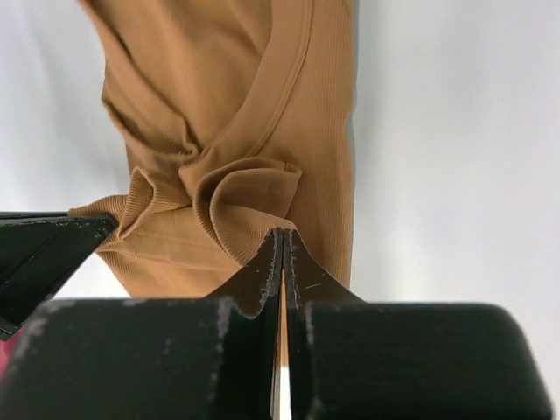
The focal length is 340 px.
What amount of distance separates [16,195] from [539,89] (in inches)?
18.42

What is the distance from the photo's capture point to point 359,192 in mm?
237

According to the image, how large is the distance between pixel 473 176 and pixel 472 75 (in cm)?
6.0

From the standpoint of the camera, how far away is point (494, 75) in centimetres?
19.3

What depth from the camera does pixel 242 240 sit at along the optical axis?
178mm

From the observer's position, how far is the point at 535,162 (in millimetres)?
197

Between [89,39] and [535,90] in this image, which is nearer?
[535,90]

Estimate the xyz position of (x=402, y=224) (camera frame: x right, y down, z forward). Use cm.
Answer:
(8.3, 1.1, 23.3)

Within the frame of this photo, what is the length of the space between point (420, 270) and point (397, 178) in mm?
67

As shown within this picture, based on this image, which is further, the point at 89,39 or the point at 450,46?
the point at 89,39

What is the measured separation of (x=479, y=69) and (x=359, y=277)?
6.12 inches

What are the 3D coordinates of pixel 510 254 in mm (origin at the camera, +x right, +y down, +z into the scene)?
(146, 29, 215)

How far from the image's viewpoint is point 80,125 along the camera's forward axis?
0.997 feet

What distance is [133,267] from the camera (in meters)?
0.243

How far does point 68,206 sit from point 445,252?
0.346 metres

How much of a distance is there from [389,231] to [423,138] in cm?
6.6

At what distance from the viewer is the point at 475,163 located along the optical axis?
0.682ft

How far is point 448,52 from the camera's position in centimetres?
19.7

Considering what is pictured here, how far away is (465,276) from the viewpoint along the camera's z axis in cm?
22.7

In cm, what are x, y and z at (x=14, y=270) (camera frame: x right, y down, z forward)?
(-15.8, 3.7, 19.9)
